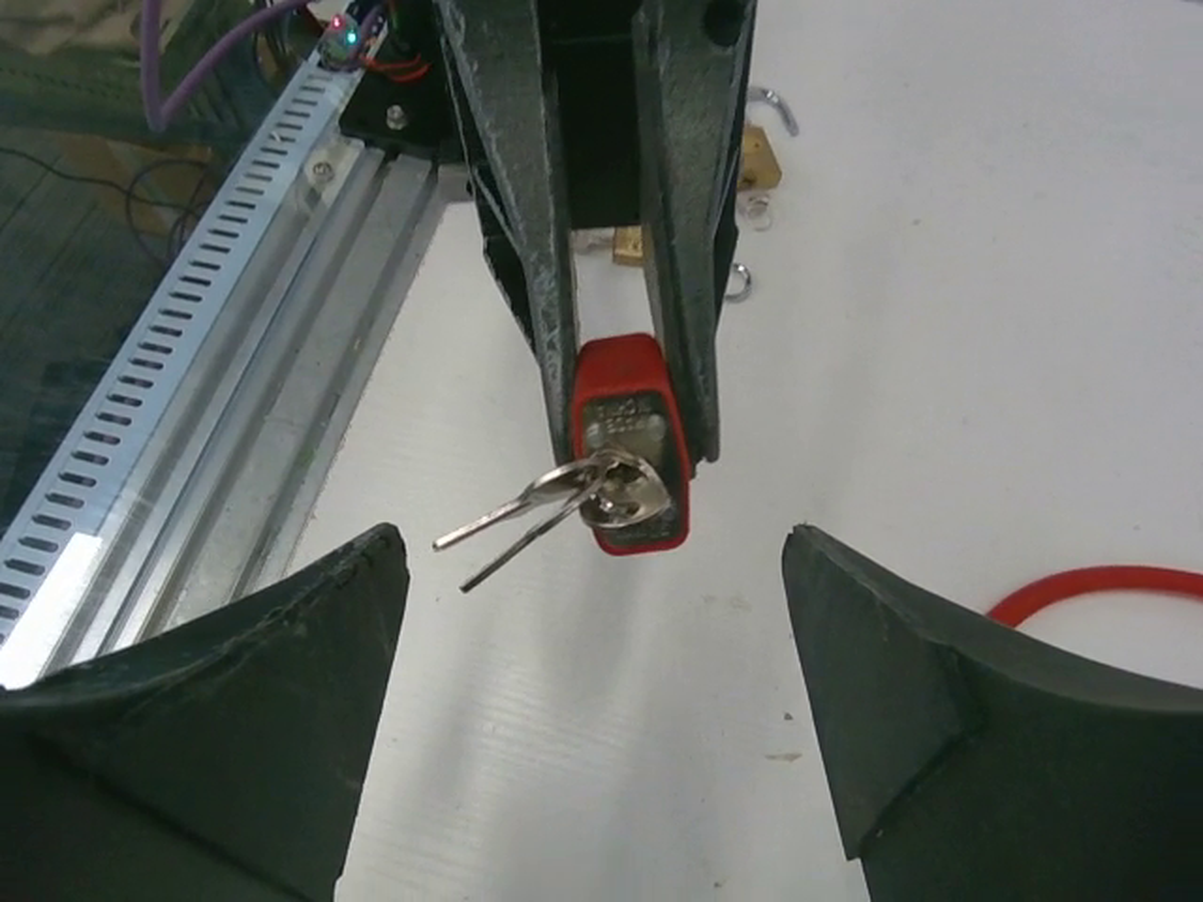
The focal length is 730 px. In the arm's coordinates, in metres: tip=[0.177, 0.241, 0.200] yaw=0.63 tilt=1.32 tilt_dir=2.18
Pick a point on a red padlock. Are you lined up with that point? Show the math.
Red padlock: at (624, 403)
Where the gripper would land, going straight down: (597, 542)
Offset right in the image ≈ 0.002 m
Offset up in the image ≈ 0.013 m
Image right, in the arm's axes = (cos(yaw), sin(yaw)) = (cos(0.63), sin(0.63)) = (0.808, 0.589)
Image up, in the arm's axes = (-sin(yaw), cos(yaw)) = (-0.589, 0.808)
Move = offset right * image right + offset up * image up = 0.002 * (0.808, 0.589) + 0.013 * (-0.589, 0.808) = (-0.006, 0.012) m
Target = tip + move = (0.177, 0.241) + (-0.006, 0.012) = (0.171, 0.253) m
Length of the move = sqrt((-0.006)^2 + 0.012^2) = 0.013 m
Lined up (within 0.02 m)? 0.013 < 0.02, so yes
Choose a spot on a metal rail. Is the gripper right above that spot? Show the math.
Metal rail: at (170, 506)
Where the gripper would land, going straight down: (597, 542)
Offset right in the image ≈ -0.190 m
Offset up in the image ≈ 0.074 m
Image right, in the arm's axes = (cos(yaw), sin(yaw)) = (cos(0.63), sin(0.63)) = (0.808, 0.589)
Image up, in the arm's axes = (-sin(yaw), cos(yaw)) = (-0.589, 0.808)
Move = offset right * image right + offset up * image up = -0.190 * (0.808, 0.589) + 0.074 * (-0.589, 0.808) = (-0.197, -0.052) m
Target = tip + move = (0.177, 0.241) + (-0.197, -0.052) = (-0.020, 0.189) m
Length of the move = sqrt((-0.197)^2 + (-0.052)^2) = 0.204 m
Lined up (within 0.02 m)? 0.204 >= 0.02, so no
